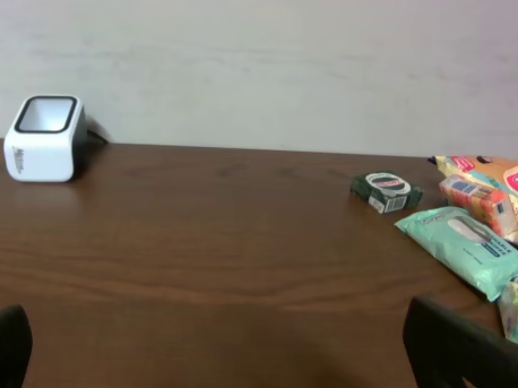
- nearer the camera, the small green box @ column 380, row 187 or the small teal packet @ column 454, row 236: the small teal packet
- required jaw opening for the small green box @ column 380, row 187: 7.6 cm
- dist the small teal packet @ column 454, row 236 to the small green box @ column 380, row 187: 11.1 cm
